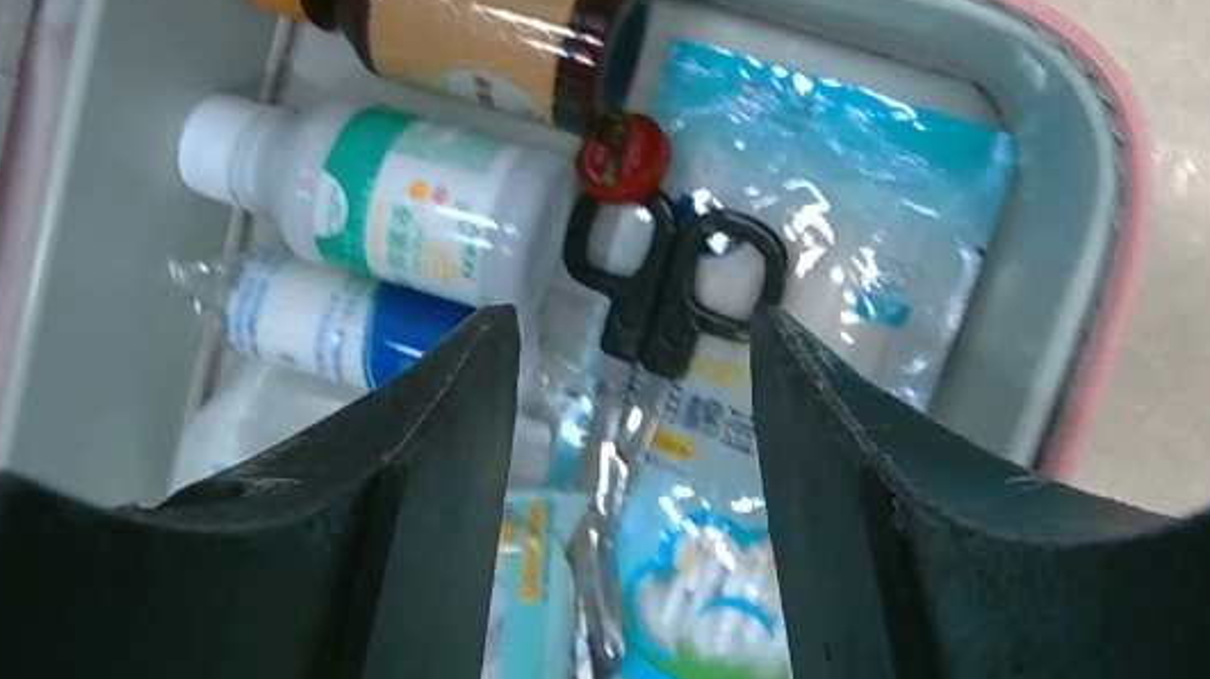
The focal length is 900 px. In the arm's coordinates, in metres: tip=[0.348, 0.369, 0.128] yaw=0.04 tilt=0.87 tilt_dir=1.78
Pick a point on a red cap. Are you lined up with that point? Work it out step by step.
Red cap: at (625, 158)
Spot straight below the gripper: (699, 281)
Error right in the picture ≈ -0.020 m
Error up in the picture ≈ 0.032 m
Picture right, in the arm's axes = (cos(yaw), sin(yaw)) = (cos(0.04), sin(0.04)) = (0.999, 0.040)
Picture up, in the arm's axes = (-sin(yaw), cos(yaw)) = (-0.040, 0.999)
Move = error right × picture right + error up × picture up = -0.020 × (0.999, 0.040) + 0.032 × (-0.040, 0.999) = (-0.021, 0.031) m
Goal = tip + move = (0.348, 0.369) + (-0.021, 0.031) = (0.327, 0.400) m
Distance to move = √((-0.021)² + 0.031²) = 0.037 m
Lined up (within 0.02 m)? 0.037 ≥ 0.02, so no
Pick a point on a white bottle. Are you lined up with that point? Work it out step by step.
White bottle: at (443, 210)
Spot straight below the gripper: (699, 281)
Error right in the picture ≈ -0.057 m
Error up in the picture ≈ 0.018 m
Picture right, in the arm's axes = (cos(yaw), sin(yaw)) = (cos(0.04), sin(0.04)) = (0.999, 0.040)
Picture up, in the arm's axes = (-sin(yaw), cos(yaw)) = (-0.040, 0.999)
Move = error right × picture right + error up × picture up = -0.057 × (0.999, 0.040) + 0.018 × (-0.040, 0.999) = (-0.058, 0.016) m
Goal = tip + move = (0.348, 0.369) + (-0.058, 0.016) = (0.290, 0.385) m
Distance to move = √((-0.058)² + 0.016²) = 0.060 m
Lined up (within 0.02 m)? 0.060 ≥ 0.02, so no
